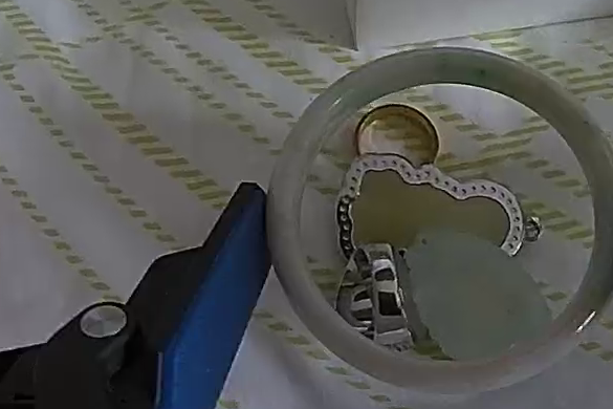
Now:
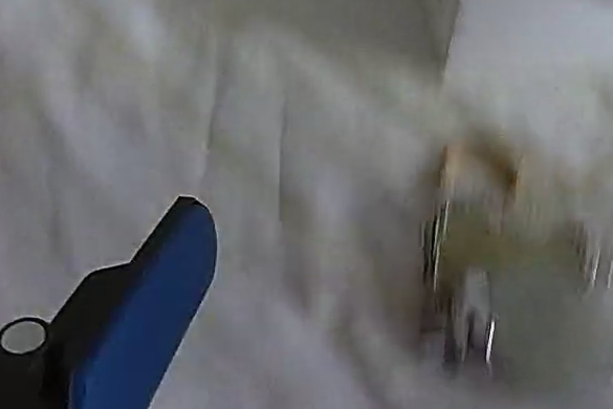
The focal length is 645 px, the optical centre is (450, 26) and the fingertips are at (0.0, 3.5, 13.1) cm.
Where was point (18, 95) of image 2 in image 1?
out of view
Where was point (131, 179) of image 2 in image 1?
[55, 176]
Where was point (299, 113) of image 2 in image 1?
[213, 98]
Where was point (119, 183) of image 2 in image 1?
[44, 180]
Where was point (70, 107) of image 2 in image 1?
out of view
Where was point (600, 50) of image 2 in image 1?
[521, 11]
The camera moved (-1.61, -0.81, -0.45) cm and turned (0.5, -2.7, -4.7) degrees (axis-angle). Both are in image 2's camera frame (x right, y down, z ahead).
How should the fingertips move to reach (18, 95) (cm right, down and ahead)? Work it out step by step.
In image 1: out of view, so can't triangulate
Depth ≈ 15.6 cm
Right of the camera ≈ -12.5 cm
Down from the camera ≈ 2.0 cm
Offset = (right, down, depth) - fingertips = (-12.5, 2.0, 15.6) - (0.0, 3.5, 13.1) = (-12.5, -1.5, 2.5) cm
Between the fingers? no
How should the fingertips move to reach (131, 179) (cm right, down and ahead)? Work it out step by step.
In image 1: (55, 176)
Lens distortion: too large to triangulate
Depth ≈ 14.8 cm
Right of the camera ≈ -8.2 cm
Down from the camera ≈ 3.9 cm
Offset = (right, down, depth) - fingertips = (-8.2, 3.9, 14.8) - (0.0, 3.5, 13.1) = (-8.2, 0.4, 1.7) cm
Between the fingers? no
